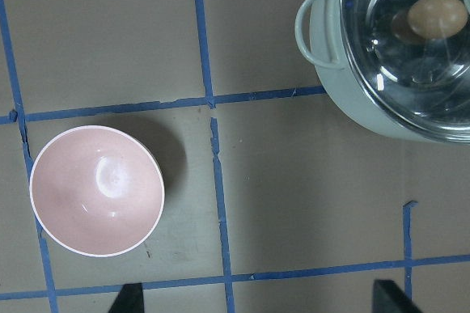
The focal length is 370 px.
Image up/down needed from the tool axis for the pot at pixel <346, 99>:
Up
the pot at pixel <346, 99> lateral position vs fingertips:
Right by 4 inches
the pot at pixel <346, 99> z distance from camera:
15 inches
